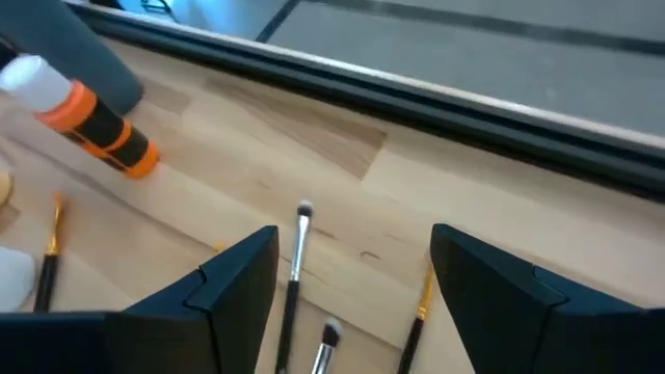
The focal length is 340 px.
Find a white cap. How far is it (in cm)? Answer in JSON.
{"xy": [33, 82], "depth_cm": 18.9}
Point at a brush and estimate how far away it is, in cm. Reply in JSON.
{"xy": [306, 211], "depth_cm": 21.7}
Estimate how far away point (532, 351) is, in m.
0.064
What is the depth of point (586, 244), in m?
0.173
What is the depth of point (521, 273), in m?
0.072
